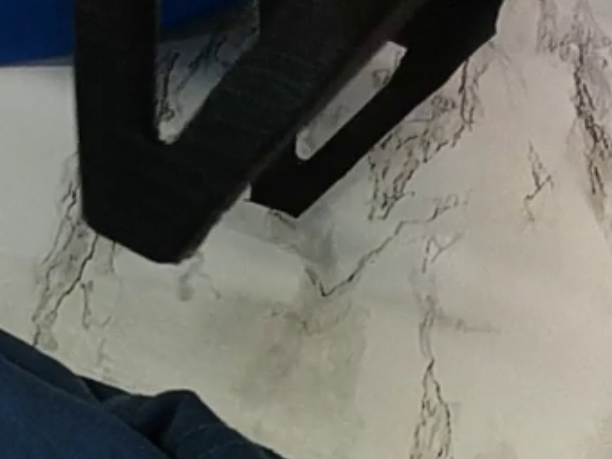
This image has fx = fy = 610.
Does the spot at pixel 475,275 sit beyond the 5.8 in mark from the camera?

Yep.

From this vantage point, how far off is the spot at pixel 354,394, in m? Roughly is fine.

0.18 m.

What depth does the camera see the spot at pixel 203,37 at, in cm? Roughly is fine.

23 cm.

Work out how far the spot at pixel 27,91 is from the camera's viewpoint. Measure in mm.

214 mm.

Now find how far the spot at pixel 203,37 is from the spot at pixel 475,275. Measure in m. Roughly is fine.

0.14 m.

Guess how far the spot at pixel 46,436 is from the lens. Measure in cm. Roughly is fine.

14 cm.

